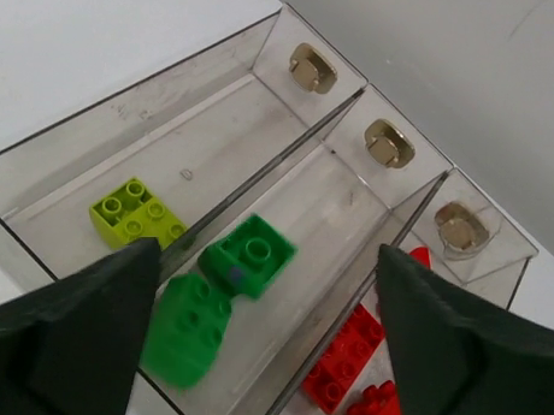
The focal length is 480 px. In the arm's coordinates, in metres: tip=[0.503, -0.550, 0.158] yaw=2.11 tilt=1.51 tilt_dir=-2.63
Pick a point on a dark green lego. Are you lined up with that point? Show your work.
Dark green lego: pixel (192, 314)
Spot straight below the gripper: (185, 343)
Error right in the picture ≈ 0.002 m
Error up in the picture ≈ 0.014 m
Picture right, in the arm's axes = (cos(yaw), sin(yaw)) = (cos(2.11), sin(2.11)) = (-0.513, 0.858)
Picture up, in the arm's axes = (-sin(yaw), cos(yaw)) = (-0.858, -0.513)
Move = error right × picture right + error up × picture up = 0.002 × (-0.513, 0.858) + 0.014 × (-0.858, -0.513) = (-0.013, -0.005) m
Goal = tip + move = (0.503, -0.550) + (-0.013, -0.005) = (0.490, -0.555) m
Length of the move = √((-0.013)² + (-0.005)²) = 0.014 m
Lined up (within 0.02 m)? 0.014 < 0.02, so yes
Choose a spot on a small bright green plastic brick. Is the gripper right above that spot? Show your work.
Small bright green plastic brick: pixel (130, 214)
Spot straight below the gripper: (185, 343)
Error right in the picture ≈ -0.036 m
Error up in the picture ≈ 0.064 m
Picture right, in the arm's axes = (cos(yaw), sin(yaw)) = (cos(2.11), sin(2.11)) = (-0.513, 0.858)
Picture up, in the arm's axes = (-sin(yaw), cos(yaw)) = (-0.858, -0.513)
Move = error right × picture right + error up × picture up = -0.036 × (-0.513, 0.858) + 0.064 × (-0.858, -0.513) = (-0.036, -0.064) m
Goal = tip + move = (0.503, -0.550) + (-0.036, -0.064) = (0.467, -0.614) m
Length of the move = √((-0.036)² + (-0.064)²) = 0.073 m
Lined up (within 0.02 m)? 0.073 ≥ 0.02, so no
